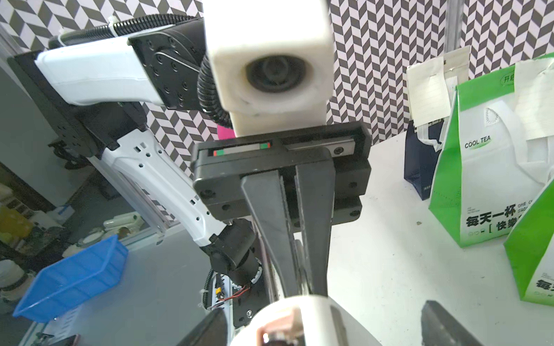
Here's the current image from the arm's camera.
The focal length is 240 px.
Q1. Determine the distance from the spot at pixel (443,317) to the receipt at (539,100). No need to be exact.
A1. 403 mm

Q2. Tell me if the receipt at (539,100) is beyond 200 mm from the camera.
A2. yes

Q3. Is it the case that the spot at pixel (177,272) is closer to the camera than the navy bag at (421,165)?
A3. no

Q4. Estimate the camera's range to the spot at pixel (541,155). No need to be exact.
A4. 296 mm

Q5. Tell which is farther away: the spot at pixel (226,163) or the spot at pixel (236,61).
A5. the spot at pixel (226,163)

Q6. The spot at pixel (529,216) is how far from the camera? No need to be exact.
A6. 288 mm

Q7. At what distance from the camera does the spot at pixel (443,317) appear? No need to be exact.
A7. 71 mm

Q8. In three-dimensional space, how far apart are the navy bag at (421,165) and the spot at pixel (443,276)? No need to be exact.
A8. 206 mm

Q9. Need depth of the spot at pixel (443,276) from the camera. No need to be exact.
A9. 367 mm

